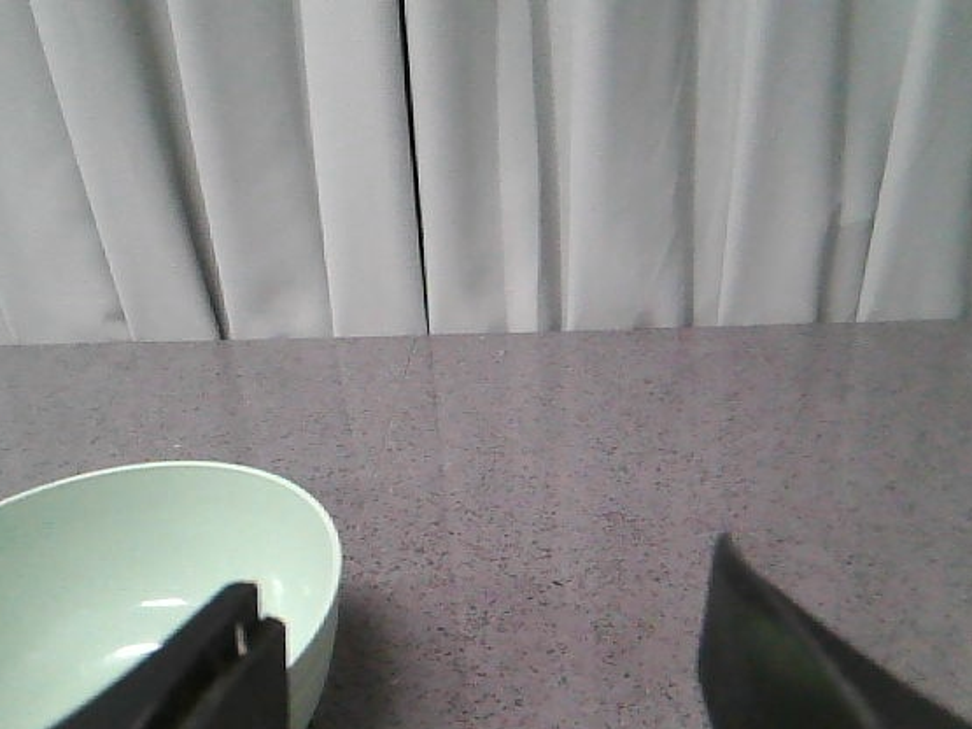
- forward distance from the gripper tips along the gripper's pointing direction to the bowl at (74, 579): 27.0 cm
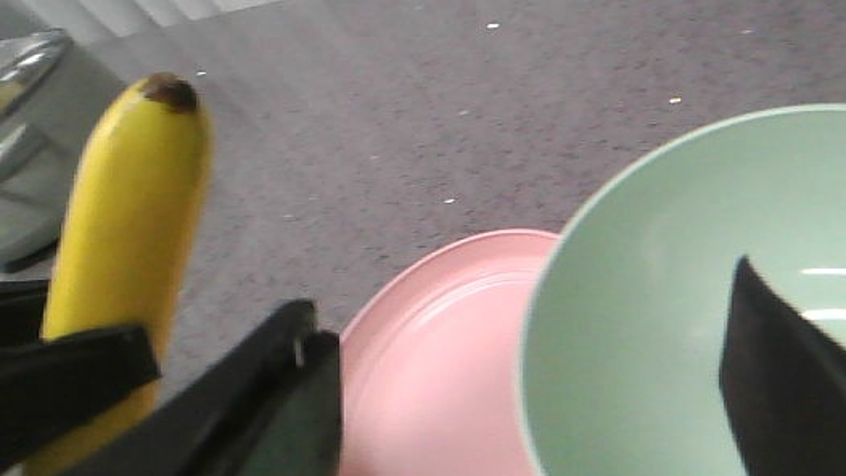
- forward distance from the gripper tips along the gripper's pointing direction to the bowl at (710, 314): 21.6 cm
